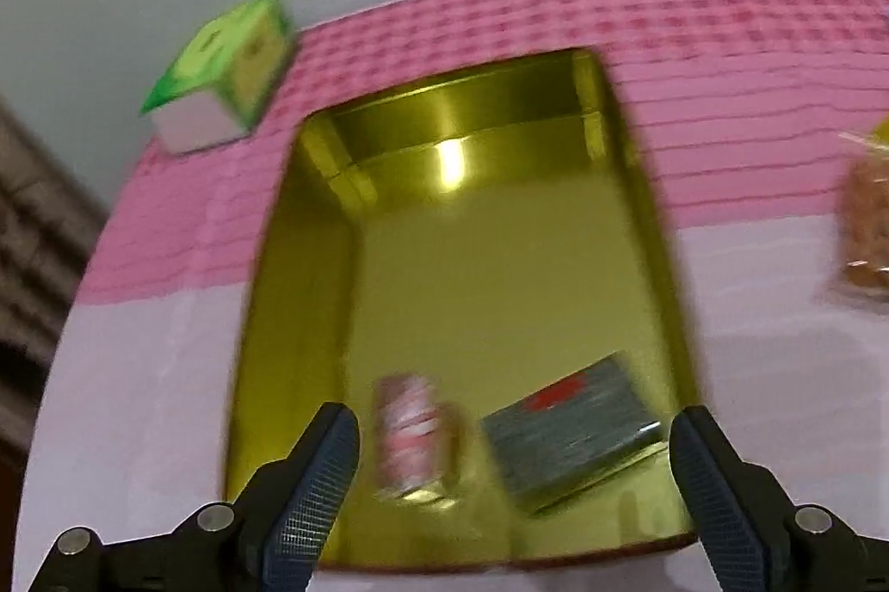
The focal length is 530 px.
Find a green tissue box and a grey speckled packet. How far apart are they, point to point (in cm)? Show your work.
Green tissue box: at (222, 76), depth ≈ 33.9 cm
Grey speckled packet: at (571, 437), depth ≈ 17.5 cm
Offset across the image ≈ 31.3 cm
Depth offset = 33.9 - 17.5 = 16.4 cm
Straight-line distance = √(offset across the image² + depth offset²) = √(31.3² + 16.4²) = 35.3 cm
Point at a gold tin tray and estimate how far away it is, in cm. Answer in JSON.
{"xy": [510, 222], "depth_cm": 26.7}
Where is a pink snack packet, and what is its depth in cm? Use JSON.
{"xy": [411, 446], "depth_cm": 18.3}
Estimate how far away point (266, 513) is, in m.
0.073
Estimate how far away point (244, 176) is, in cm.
34.7
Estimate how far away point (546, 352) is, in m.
0.224
